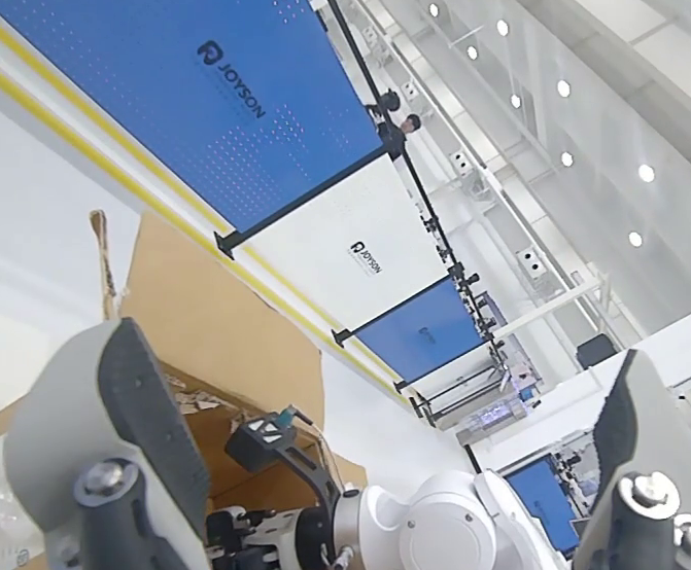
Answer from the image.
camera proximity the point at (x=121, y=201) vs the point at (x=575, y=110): The point at (x=121, y=201).
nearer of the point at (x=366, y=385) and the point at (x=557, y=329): The point at (x=366, y=385).
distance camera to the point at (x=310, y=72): 2.2 metres.
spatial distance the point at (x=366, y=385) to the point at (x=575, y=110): 7.1 metres.
